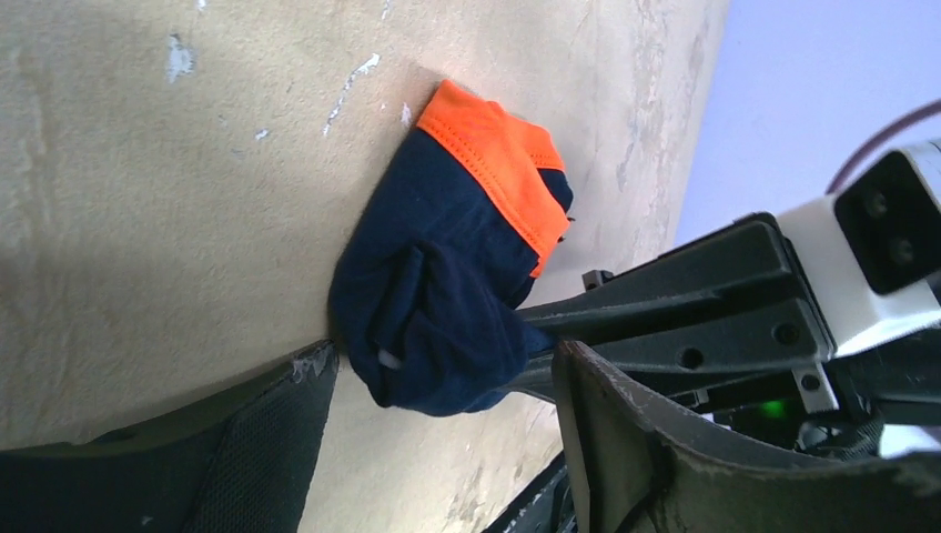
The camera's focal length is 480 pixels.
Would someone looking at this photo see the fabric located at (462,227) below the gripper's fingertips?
no
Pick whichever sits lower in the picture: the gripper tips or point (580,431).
point (580,431)
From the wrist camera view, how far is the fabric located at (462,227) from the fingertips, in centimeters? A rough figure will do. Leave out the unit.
4
